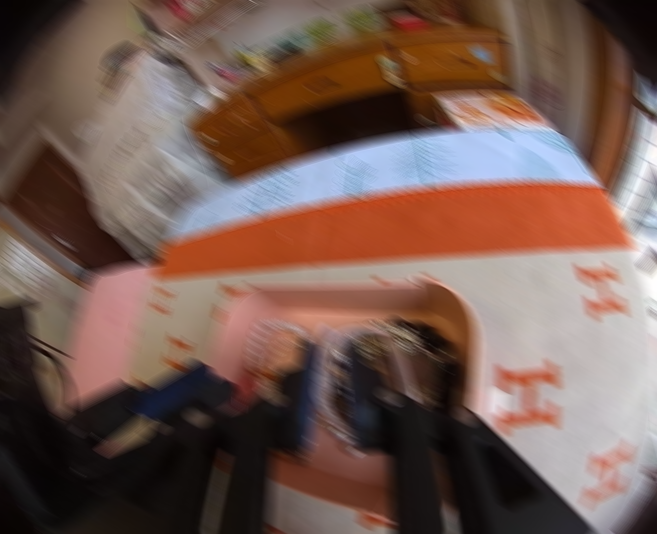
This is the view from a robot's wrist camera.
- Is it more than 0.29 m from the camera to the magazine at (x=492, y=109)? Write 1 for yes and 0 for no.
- 1
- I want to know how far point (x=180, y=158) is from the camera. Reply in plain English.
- Point (x=180, y=158) appears at a camera distance of 0.896 m.
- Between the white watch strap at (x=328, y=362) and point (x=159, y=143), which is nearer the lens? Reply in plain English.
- Of the white watch strap at (x=328, y=362) and point (x=159, y=143), the one nearer the lens is the white watch strap at (x=328, y=362).
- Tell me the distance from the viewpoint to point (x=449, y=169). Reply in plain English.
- Point (x=449, y=169) sits 0.221 m from the camera.
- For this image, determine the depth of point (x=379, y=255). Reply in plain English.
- The camera sees point (x=379, y=255) at a depth of 0.208 m.
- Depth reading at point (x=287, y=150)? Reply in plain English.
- Relative to the camera, point (x=287, y=150) sits at a depth of 0.894 m.
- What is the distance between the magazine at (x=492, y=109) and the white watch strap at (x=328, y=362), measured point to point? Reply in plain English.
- The 3D distance between the magazine at (x=492, y=109) and the white watch strap at (x=328, y=362) comes to 0.617 m.
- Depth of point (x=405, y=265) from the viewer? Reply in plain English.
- Point (x=405, y=265) has a depth from the camera of 0.194 m.
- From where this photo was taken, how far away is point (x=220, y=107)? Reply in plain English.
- The estimated depth of point (x=220, y=107) from the camera is 0.705 m.
